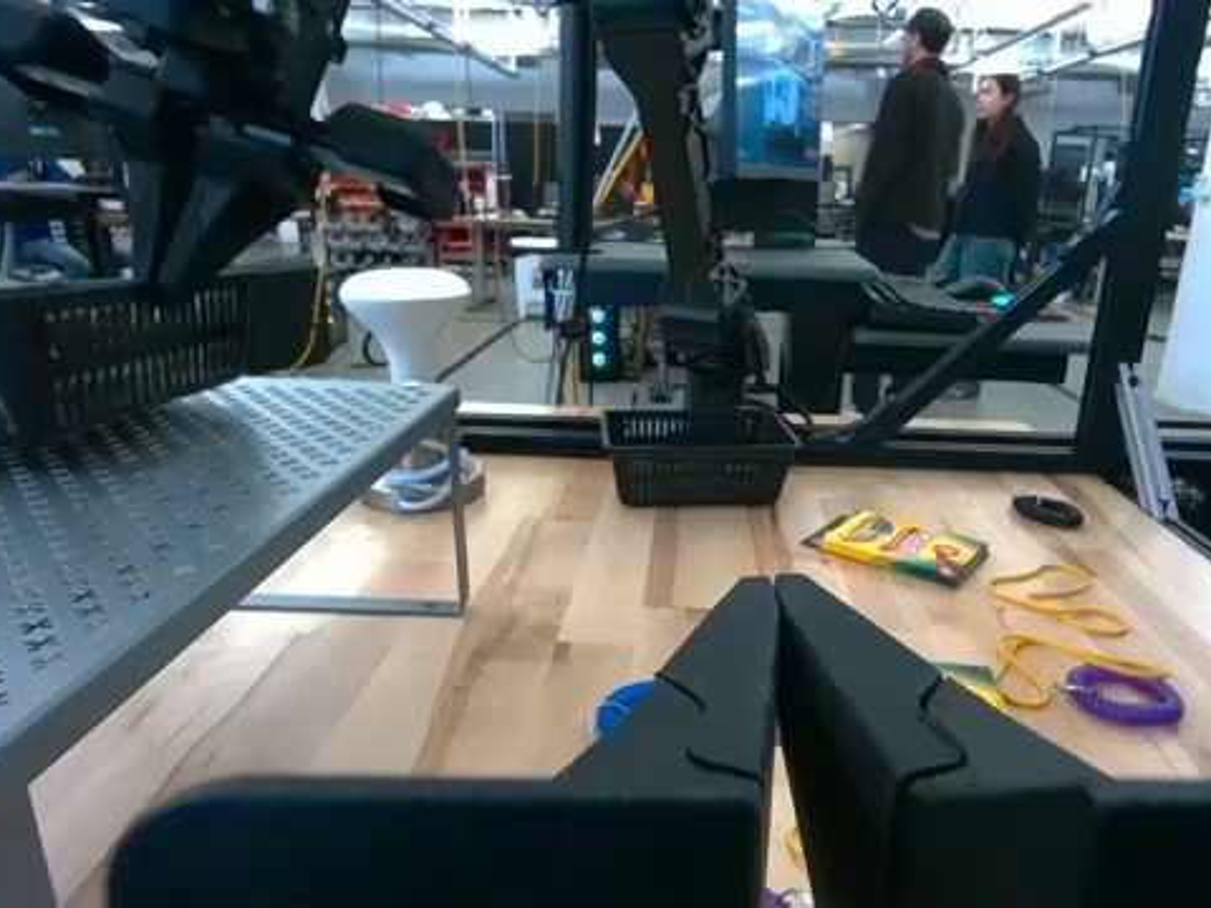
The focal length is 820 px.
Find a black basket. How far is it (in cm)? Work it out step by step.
Position in the image: (697, 455)
Edge pixels: (614, 459), (793, 456)
Apparent size = sqrt((793 - 614)**2 + (459 - 456)**2) = 179 px
True size ~ 14.2 cm
Depth = focal length * true size / apparent size = 820 * 14.2 / 179 = 65.1 cm
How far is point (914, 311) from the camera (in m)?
1.135
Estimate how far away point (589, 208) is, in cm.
116.9
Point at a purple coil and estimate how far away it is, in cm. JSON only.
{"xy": [1129, 715], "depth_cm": 40.4}
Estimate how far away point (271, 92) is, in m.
0.338
